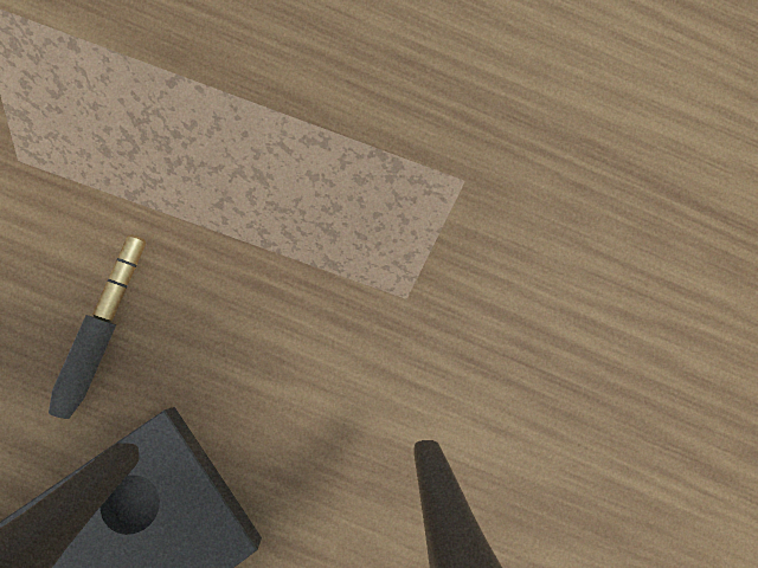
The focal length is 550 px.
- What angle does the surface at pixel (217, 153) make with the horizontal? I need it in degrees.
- 57 degrees
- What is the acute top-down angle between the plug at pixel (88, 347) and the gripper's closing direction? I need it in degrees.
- 70 degrees
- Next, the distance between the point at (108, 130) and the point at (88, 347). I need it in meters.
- 0.069 metres
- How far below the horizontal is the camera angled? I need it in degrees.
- 80 degrees
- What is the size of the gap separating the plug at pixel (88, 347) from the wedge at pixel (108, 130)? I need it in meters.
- 0.012 metres
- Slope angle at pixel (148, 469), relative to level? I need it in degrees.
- 0 degrees
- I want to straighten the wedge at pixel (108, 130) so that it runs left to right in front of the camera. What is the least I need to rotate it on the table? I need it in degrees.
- 19 degrees
